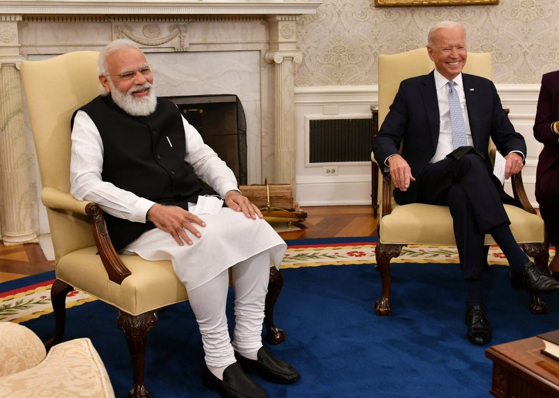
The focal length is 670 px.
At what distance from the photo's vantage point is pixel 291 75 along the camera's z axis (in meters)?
5.00

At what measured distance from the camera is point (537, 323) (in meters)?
2.96

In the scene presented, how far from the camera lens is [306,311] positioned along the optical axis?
3131mm

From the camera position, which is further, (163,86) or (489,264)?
(163,86)

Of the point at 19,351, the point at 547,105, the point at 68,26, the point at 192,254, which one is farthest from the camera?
the point at 68,26

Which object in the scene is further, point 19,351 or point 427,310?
point 427,310

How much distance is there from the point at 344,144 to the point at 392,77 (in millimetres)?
1818

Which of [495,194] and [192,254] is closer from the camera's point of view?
[192,254]

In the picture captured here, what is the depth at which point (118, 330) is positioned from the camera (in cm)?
292

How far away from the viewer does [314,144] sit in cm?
534

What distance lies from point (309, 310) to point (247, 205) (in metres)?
0.83

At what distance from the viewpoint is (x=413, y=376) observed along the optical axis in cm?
249

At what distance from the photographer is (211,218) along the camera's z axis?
8.02ft

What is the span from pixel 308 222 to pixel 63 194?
99.9 inches

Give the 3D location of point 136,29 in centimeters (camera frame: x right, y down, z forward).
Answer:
(-100, -118, 471)

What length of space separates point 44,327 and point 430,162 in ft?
6.37

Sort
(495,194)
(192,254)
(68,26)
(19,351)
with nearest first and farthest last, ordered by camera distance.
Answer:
(19,351)
(192,254)
(495,194)
(68,26)

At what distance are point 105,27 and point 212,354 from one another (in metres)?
3.00

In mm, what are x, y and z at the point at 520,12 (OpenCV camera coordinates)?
(1845, -1427, 5159)

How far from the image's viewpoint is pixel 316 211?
5.22 m

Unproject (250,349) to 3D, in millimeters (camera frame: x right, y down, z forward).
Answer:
(-107, 551, 2470)

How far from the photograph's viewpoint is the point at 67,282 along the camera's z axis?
2583mm

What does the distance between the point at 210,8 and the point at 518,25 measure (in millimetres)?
2374
